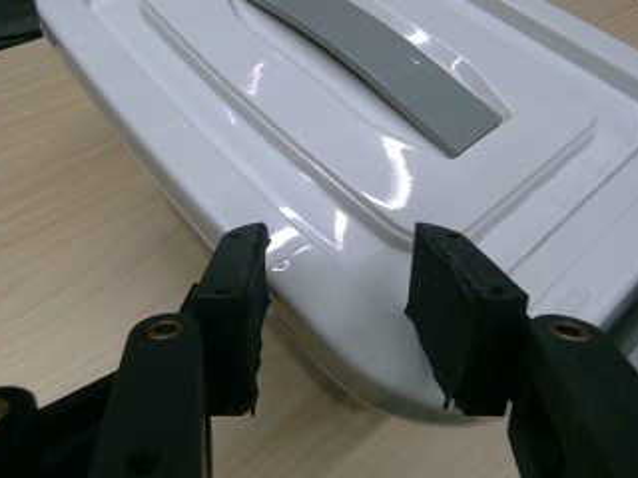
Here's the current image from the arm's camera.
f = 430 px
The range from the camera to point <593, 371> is 0.06 meters.
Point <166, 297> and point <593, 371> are 0.22 meters apart.
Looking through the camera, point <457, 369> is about 0.08 meters away.
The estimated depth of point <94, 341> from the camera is 0.23 meters.
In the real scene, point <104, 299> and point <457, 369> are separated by 0.22 meters, point to point.
